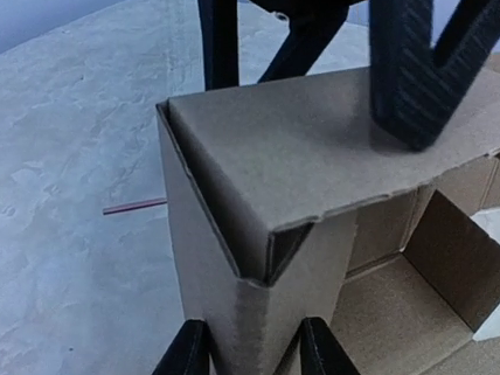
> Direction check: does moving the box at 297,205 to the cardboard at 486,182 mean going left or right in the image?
right
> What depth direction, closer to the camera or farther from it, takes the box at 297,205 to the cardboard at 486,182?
farther
